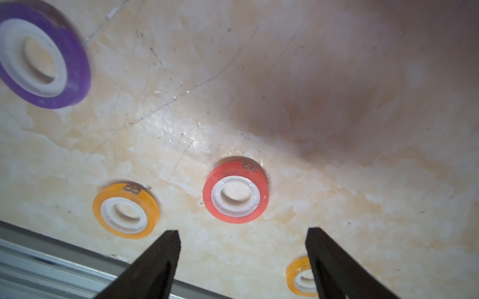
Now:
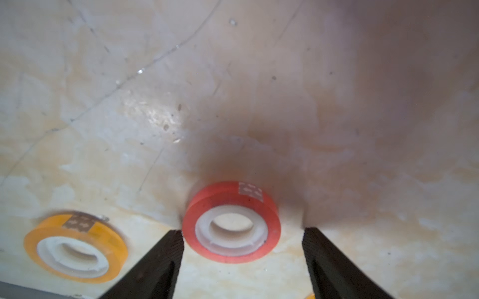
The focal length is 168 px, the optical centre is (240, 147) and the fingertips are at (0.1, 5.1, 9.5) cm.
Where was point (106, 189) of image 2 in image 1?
[153, 165]
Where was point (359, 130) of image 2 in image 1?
[316, 130]
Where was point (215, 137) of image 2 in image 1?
[227, 131]
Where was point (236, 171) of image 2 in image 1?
[240, 154]
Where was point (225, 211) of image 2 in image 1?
[232, 181]
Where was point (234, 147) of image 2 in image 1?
[239, 138]
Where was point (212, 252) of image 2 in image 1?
[221, 213]
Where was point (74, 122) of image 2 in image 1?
[143, 119]
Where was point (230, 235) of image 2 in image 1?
[234, 202]
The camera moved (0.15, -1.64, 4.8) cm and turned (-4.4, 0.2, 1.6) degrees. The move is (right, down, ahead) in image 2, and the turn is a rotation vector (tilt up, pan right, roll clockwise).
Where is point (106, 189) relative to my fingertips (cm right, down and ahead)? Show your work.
Match in image 1: (153, 165)
Lens distortion: small
Corrected for the turn = (153, 165) rotated by (4.4, -0.2, -1.6) degrees = (153, 154)
Disparity in x = 153 - 106 = 47 px
Pixels from centre = 153 - 240 = -87 px
Depth = (focal length · move right - pixels from centre · move ahead) / disparity = (168 · 0.15 - (-87) · 4.8) / 47 = (25.2 - (-417.6)) / 47 = 442.8 / 47 = 9.4 cm
Right of the camera ≈ -7.6 cm
Down from the camera ≈ 2.2 cm
Offset = (right, down, depth) - fingertips = (-7.6, 2.2, 9.4) - (0.1, 5.1, 9.5) = (-7.7, -2.9, -0.1) cm
Between the fingers? no
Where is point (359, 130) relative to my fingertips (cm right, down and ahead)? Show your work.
Match in image 1: (316, 130)
Lens distortion: small
Corrected for the turn = (316, 130) rotated by (4.4, -0.2, -1.6) degrees = (315, 115)
Disparity in x = 315 - 359 = -44 px
Pixels from centre = 315 - 240 = 75 px
Depth = (focal length · move right - pixels from centre · move ahead) / disparity = (168 · 0.15 - 75 · 4.8) / (-44) = (25.2 - 360) / (-44) = -334.8 / (-44) = 7.6 cm
Right of the camera = (x - centre x) · depth / focal length = (359 - 240) · 7.6 / 168 = 5.4 cm
Down from the camera = (y - centre y) · depth / focal length = (130 - 147) · 7.6 / 168 = -0.8 cm
Offset = (right, down, depth) - fingertips = (5.4, -0.8, 7.6) - (0.1, 5.1, 9.5) = (5.3, -5.9, -1.9) cm
Between the fingers? no
